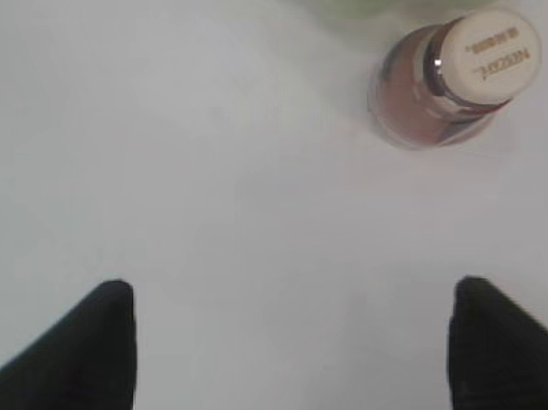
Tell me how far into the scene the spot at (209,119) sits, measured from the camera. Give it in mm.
392 mm
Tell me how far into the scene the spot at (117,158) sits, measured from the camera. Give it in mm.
396 mm
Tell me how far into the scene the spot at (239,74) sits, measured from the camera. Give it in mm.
390 mm
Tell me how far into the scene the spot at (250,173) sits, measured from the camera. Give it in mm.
392 mm
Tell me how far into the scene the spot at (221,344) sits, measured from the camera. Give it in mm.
399 mm
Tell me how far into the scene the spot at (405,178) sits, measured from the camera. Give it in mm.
388 mm
